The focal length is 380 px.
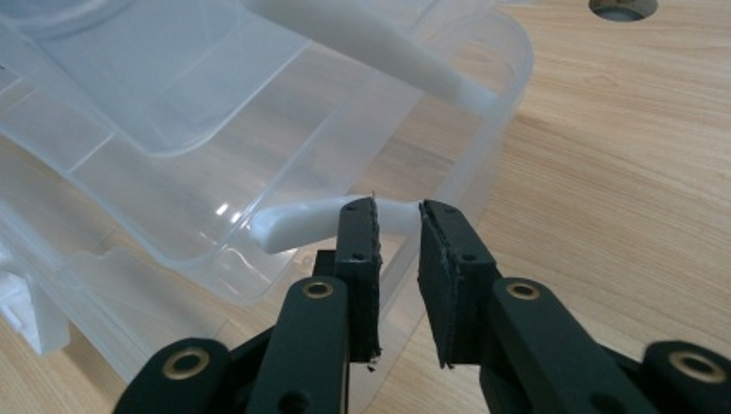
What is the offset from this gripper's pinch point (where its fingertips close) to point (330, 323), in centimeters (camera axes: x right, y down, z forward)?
(-1.5, 1.3, -5.1)

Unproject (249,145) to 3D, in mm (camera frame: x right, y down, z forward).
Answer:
(-88, -47, 286)

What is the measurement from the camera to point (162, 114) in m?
0.32

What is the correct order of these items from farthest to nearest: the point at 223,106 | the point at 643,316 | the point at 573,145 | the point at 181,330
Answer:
the point at 223,106 → the point at 573,145 → the point at 181,330 → the point at 643,316

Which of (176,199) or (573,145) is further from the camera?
(176,199)

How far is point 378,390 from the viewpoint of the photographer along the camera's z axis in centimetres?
18.3

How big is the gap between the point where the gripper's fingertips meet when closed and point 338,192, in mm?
141

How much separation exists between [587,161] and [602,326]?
0.342ft

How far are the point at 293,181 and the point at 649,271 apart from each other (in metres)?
0.21

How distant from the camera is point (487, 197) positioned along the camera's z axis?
0.755 ft

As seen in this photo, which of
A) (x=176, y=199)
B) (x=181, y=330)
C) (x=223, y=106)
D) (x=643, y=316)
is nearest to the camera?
(x=643, y=316)

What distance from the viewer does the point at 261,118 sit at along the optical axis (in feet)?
0.98

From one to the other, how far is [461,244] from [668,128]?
0.24 metres

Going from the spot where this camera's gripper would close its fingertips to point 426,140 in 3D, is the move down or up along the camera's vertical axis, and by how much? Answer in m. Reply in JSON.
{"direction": "up", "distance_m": 0.053}

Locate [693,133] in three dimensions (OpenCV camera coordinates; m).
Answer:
(0.206, -0.046, 0.233)

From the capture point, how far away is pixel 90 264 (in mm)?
247

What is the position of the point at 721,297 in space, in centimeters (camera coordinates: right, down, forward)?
(17.3, 4.4, 18.1)

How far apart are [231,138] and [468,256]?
257 mm

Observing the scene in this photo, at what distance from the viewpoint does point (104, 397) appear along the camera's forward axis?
201mm

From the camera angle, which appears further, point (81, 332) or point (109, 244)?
point (109, 244)

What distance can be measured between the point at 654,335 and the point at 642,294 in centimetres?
2.0

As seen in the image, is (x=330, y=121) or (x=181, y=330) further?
(x=330, y=121)

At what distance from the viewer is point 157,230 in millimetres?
257

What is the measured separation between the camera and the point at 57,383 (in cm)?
21.0

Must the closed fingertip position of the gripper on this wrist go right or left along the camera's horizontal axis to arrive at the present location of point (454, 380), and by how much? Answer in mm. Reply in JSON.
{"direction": "right", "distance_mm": 34}

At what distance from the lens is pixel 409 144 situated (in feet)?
0.86

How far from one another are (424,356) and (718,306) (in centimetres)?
14.2
